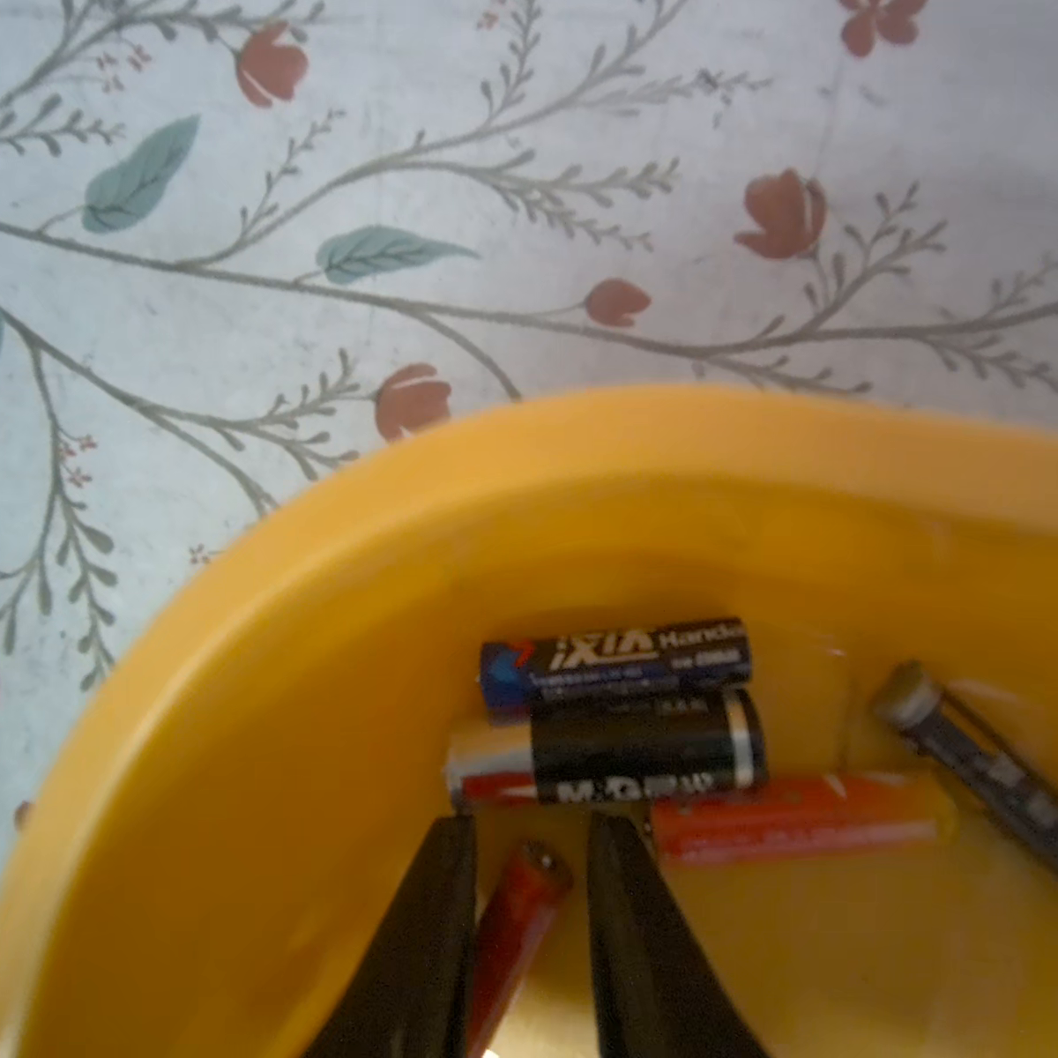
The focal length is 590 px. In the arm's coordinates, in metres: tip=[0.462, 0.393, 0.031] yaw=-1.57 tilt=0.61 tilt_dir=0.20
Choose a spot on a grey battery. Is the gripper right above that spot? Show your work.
Grey battery: pixel (945, 733)
Going straight down, the gripper lands at: (533, 855)
Gap right in the picture ≈ 0.063 m
Gap up in the picture ≈ 0.020 m
Picture right, in the arm's axes = (cos(yaw), sin(yaw)) = (cos(-1.57), sin(-1.57)) = (0.001, -1.000)
Picture up, in the arm's axes = (-sin(yaw), cos(yaw)) = (1.000, 0.001)
Move = gap right · picture right + gap up · picture up = 0.063 · (0.001, -1.000) + 0.020 · (1.000, 0.001) = (0.020, -0.063) m
Target = tip + move = (0.462, 0.393) + (0.020, -0.063) = (0.482, 0.330) m
Distance to move = √(0.020² + (-0.063)²) = 0.066 m
Lined up (within 0.02 m)? 0.066 ≥ 0.02, so no
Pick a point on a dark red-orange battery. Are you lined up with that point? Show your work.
Dark red-orange battery: pixel (533, 883)
Going straight down, the gripper lands at: (533, 855)
Gap right in the picture ≈ 0.000 m
Gap up in the picture ≈ -0.003 m
Picture right, in the arm's axes = (cos(yaw), sin(yaw)) = (cos(-1.57), sin(-1.57)) = (0.001, -1.000)
Picture up, in the arm's axes = (-sin(yaw), cos(yaw)) = (1.000, 0.001)
Move = gap right · picture right + gap up · picture up = 0.000 · (0.001, -1.000) + (-0.003) · (1.000, 0.001) = (-0.003, 0.000) m
Target = tip + move = (0.462, 0.393) + (-0.003, 0.000) = (0.459, 0.393) m
Distance to move = √((-0.003)² + 0.000²) = 0.003 m
Lined up (within 0.02 m)? 0.003 < 0.02, so yes
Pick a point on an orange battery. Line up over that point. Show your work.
Orange battery: pixel (851, 809)
Going straight down, the gripper lands at: (533, 855)
Gap right in the picture ≈ 0.049 m
Gap up in the picture ≈ 0.009 m
Picture right, in the arm's axes = (cos(yaw), sin(yaw)) = (cos(-1.57), sin(-1.57)) = (0.001, -1.000)
Picture up, in the arm's axes = (-sin(yaw), cos(yaw)) = (1.000, 0.001)
Move = gap right · picture right + gap up · picture up = 0.049 · (0.001, -1.000) + 0.009 · (1.000, 0.001) = (0.009, -0.049) m
Target = tip + move = (0.462, 0.393) + (0.009, -0.049) = (0.471, 0.344) m
Distance to move = √(0.009² + (-0.049)²) = 0.050 m
Already lined up (within 0.02 m)? 0.050 ≥ 0.02, so no
